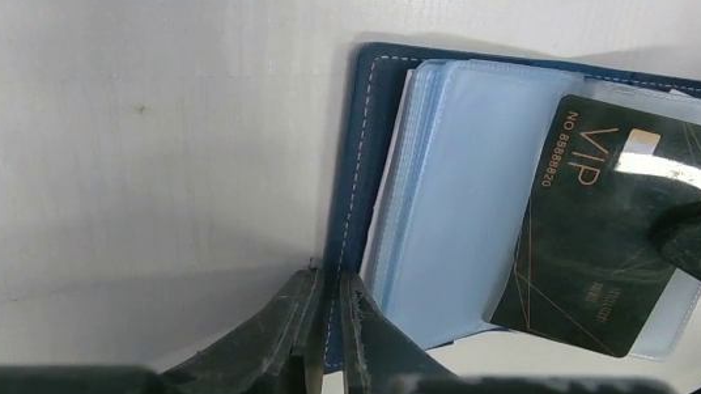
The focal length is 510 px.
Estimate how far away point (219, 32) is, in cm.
11.2
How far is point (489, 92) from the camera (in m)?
0.148
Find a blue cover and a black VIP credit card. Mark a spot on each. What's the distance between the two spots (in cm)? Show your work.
Blue cover: pixel (383, 63), depth ≈ 13.2 cm
Black VIP credit card: pixel (586, 282), depth ≈ 18.0 cm
Gap across the image ≈ 9.7 cm
Depth gap = 18.0 − 13.2 = 4.8 cm
Total distance = √(gap across the image² + depth gap²) = √(9.7² + 4.8²) = 10.8 cm
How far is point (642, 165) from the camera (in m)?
0.162
